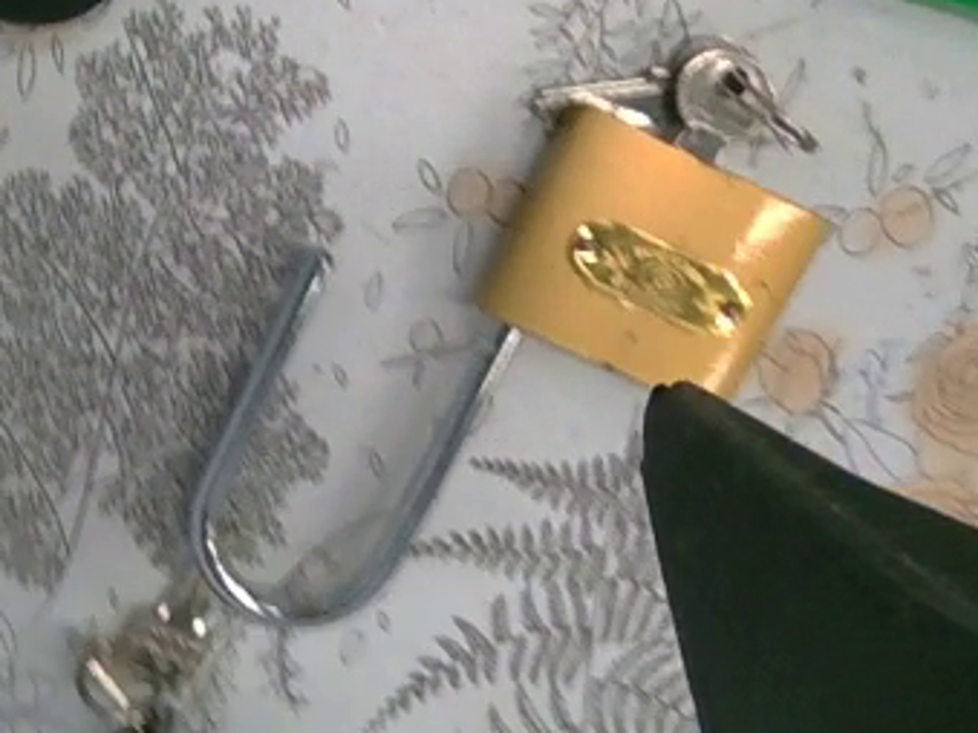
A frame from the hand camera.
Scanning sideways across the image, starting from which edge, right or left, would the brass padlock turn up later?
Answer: left
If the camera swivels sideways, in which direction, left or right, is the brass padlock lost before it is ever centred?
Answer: left
